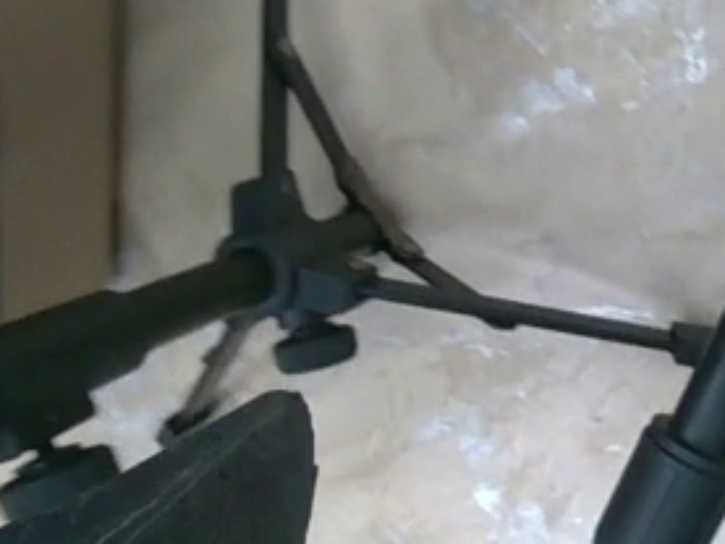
Could you estimate how far the point at column 181, row 105 is from the camera (centimeters)? No need to be exact.
About 38 cm
what's the real distance the point at column 66, row 207 to the point at column 294, row 247
(in centimeters) No need to be exact.
About 10 cm
Is the point at column 66, row 207 more distant from the camera than 29 cm? Answer yes or no.
Yes
